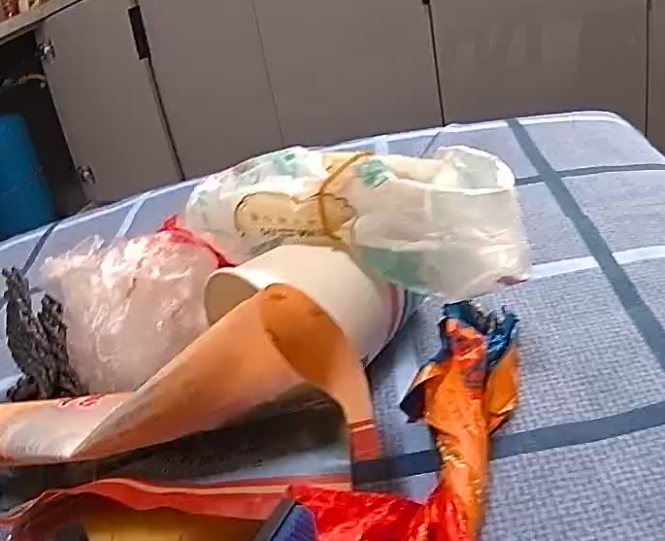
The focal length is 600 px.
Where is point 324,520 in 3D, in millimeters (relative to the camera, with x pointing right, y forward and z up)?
(-4, 146, -63)

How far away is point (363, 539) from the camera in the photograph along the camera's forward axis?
0.468 ft

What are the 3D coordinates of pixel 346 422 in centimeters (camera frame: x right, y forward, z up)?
(0.3, 17.9, -4.5)

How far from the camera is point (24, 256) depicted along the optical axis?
0.490 m

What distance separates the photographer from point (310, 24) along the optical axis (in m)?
1.272

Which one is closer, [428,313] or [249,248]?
[249,248]

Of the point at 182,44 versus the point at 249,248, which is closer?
the point at 249,248

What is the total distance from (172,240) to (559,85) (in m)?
1.032

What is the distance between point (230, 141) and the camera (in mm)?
1563

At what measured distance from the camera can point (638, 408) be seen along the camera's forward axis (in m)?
0.192

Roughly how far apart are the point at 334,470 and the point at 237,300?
0.077m

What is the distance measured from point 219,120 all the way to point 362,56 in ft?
1.513

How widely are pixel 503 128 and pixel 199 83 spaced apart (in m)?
1.227

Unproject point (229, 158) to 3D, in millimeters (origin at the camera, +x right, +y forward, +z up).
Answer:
(-289, 1604, 302)

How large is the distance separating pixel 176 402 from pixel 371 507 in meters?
0.061

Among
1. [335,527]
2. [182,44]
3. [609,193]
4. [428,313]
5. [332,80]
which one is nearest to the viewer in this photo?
[335,527]

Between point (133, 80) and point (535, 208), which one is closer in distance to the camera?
point (535, 208)

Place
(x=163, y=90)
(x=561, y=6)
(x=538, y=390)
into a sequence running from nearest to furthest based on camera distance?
1. (x=538, y=390)
2. (x=561, y=6)
3. (x=163, y=90)

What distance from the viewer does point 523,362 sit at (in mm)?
230

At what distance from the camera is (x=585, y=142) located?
1.305 feet

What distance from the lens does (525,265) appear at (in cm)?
19.7

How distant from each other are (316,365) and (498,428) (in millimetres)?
79

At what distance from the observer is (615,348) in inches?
8.73
